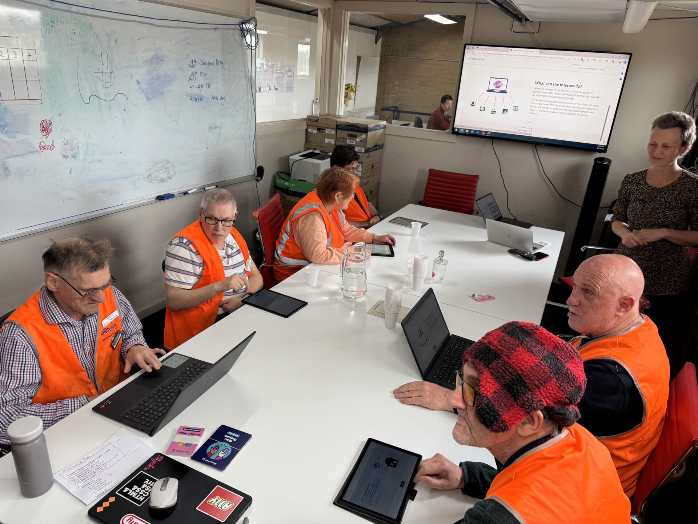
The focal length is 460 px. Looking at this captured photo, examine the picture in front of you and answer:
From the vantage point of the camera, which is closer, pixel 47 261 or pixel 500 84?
pixel 47 261

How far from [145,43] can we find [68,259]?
6.85ft

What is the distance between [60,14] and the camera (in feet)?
8.34

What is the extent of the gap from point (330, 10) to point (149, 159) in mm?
3078

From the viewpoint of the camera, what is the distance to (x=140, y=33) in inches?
119

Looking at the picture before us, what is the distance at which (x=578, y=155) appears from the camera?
181 inches

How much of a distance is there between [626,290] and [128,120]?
3024 mm

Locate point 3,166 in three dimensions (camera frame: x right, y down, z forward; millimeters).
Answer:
(-1804, -499, 2412)

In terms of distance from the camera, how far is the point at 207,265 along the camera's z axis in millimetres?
2363

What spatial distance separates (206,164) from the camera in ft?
12.6

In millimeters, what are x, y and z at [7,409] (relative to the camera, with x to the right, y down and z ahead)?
(-1077, 465, 1453)

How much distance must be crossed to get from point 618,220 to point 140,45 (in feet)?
11.0

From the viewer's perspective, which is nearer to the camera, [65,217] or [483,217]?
[65,217]

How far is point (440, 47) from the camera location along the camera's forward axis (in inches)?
312

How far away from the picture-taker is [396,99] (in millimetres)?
8344

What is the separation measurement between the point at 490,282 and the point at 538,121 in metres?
2.58

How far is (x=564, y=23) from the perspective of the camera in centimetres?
434

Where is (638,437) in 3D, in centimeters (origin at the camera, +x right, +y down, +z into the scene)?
(95, 58, 152)

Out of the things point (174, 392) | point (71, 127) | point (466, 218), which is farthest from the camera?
point (466, 218)

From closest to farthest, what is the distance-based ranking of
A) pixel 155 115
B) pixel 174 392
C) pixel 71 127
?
pixel 174 392, pixel 71 127, pixel 155 115

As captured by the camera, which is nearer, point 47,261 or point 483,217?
point 47,261

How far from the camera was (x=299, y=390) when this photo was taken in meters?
1.68

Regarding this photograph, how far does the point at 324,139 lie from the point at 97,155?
2.61 metres
